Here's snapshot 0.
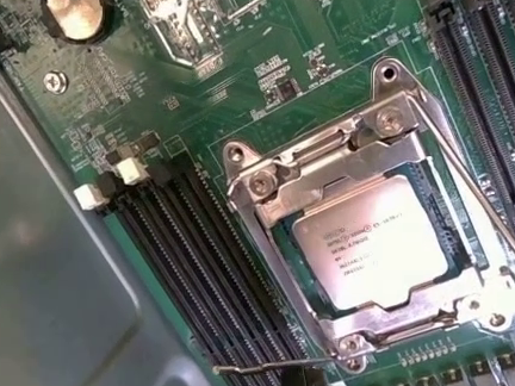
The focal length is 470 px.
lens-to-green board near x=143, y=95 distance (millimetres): 164
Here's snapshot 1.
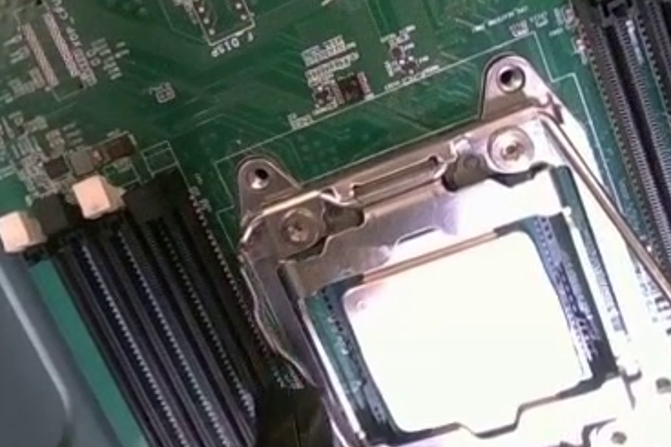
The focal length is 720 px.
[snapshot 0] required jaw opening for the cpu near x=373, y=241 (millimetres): 43
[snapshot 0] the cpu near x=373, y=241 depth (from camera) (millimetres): 158
